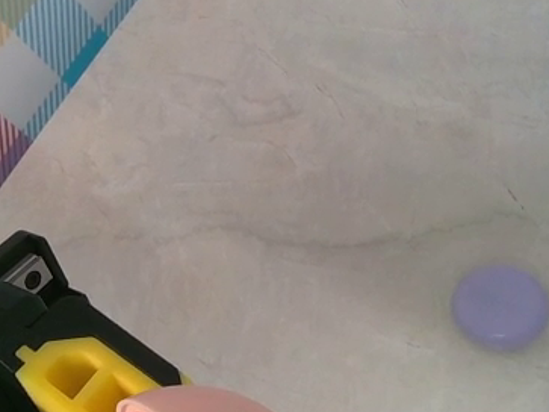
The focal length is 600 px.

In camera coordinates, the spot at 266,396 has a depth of 0.40 meters.
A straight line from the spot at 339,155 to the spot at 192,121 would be 0.17 meters long.
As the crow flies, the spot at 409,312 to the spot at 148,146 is 0.31 meters.
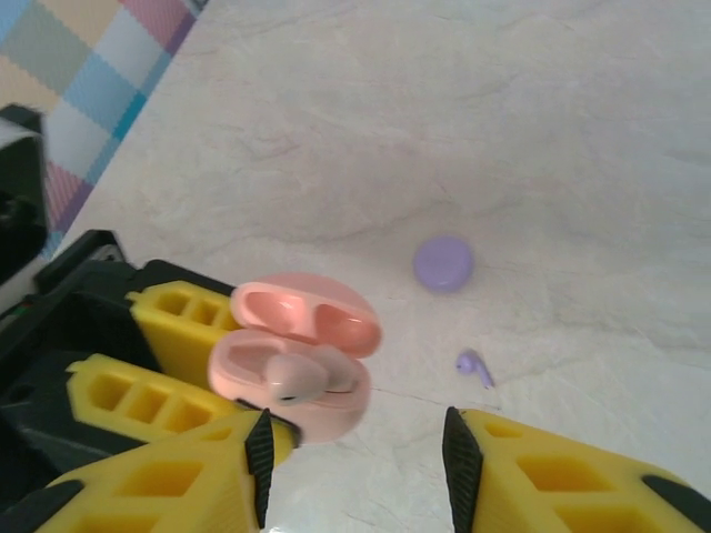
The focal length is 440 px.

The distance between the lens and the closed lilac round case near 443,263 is 0.37 meters.
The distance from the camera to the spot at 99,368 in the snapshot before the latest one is 0.13 meters.
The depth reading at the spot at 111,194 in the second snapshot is 0.62 meters.
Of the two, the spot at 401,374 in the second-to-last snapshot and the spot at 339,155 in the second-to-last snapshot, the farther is the spot at 339,155 in the second-to-last snapshot.
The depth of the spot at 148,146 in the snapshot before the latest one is 0.59 meters.
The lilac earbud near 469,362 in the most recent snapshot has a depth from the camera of 0.34 meters.
